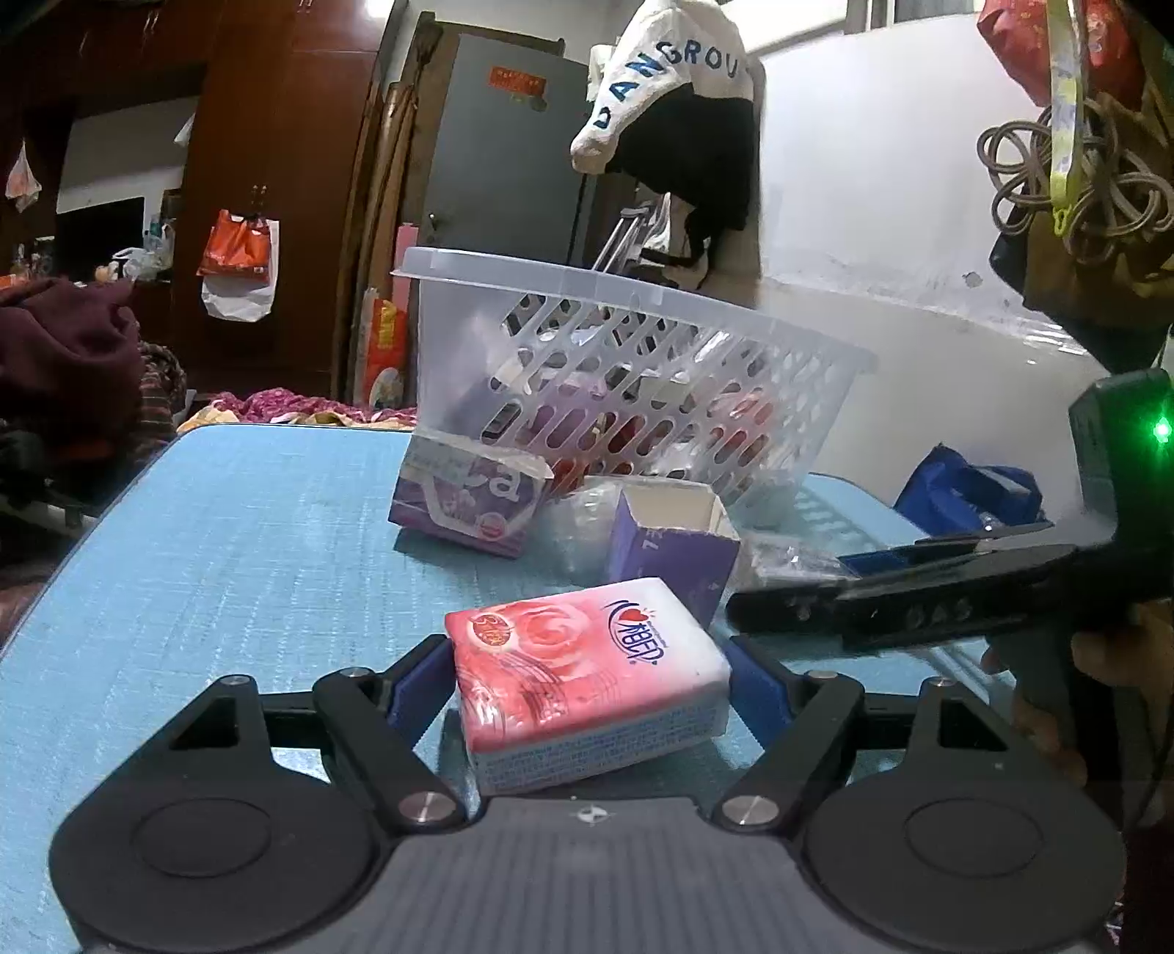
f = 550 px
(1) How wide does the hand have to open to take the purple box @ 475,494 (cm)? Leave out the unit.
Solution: 4.5
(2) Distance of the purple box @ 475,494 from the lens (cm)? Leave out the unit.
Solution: 23.5
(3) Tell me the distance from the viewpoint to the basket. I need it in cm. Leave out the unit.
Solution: 25.2
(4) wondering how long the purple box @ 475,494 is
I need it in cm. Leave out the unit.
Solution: 6.3
